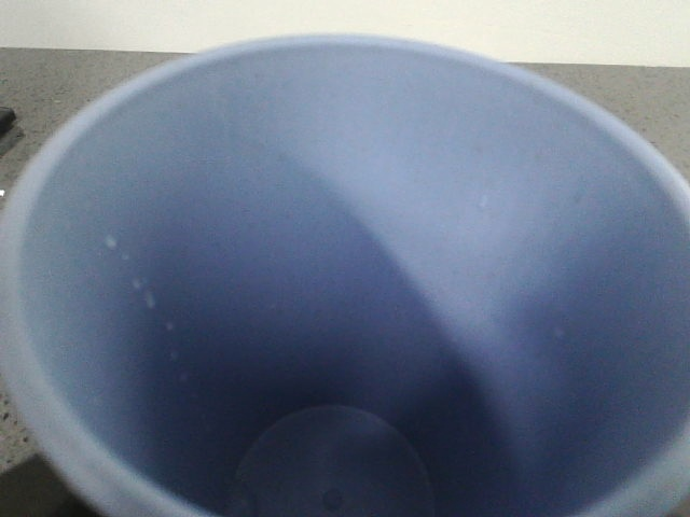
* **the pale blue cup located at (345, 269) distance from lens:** 122 mm
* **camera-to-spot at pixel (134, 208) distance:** 86 mm
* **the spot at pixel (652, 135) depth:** 290 mm
